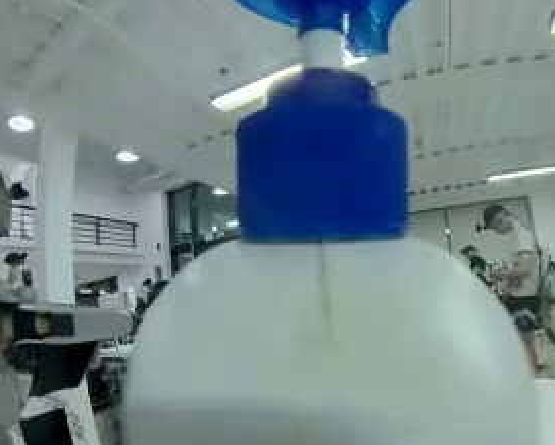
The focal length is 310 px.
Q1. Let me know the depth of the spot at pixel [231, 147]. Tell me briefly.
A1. Roughly 3.71 meters from the viewpoint.

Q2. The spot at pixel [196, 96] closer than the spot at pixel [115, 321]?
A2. nope

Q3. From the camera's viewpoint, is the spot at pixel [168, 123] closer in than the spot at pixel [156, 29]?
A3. nope

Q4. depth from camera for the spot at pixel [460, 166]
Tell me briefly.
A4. The depth is 4.54 meters.

